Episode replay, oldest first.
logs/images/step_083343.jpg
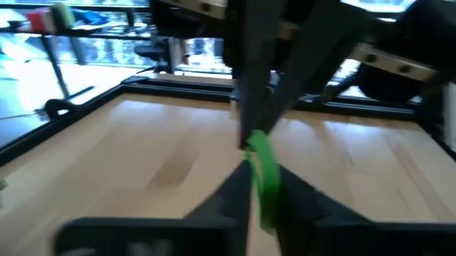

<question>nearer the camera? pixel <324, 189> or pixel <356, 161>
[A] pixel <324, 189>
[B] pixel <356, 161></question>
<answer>A</answer>
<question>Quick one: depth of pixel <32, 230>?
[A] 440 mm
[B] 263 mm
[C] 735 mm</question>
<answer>B</answer>
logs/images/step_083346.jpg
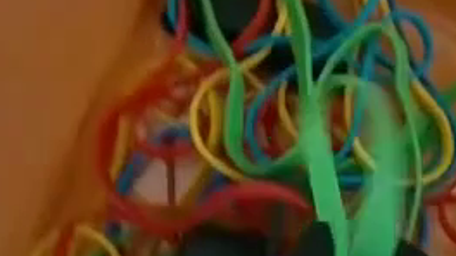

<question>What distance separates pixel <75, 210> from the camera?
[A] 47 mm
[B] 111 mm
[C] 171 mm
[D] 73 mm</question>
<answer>C</answer>
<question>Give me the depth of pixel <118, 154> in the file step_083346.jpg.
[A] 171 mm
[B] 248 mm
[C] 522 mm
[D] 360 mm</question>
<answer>A</answer>
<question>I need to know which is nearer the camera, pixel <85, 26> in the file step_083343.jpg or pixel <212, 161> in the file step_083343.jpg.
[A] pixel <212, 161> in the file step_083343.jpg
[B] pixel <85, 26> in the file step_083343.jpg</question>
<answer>A</answer>
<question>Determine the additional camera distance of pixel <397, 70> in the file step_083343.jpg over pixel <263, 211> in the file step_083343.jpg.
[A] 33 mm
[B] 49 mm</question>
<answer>B</answer>
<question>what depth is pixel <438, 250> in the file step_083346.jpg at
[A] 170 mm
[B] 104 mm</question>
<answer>A</answer>
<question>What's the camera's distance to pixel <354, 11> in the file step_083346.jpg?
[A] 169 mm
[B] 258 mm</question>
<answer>A</answer>
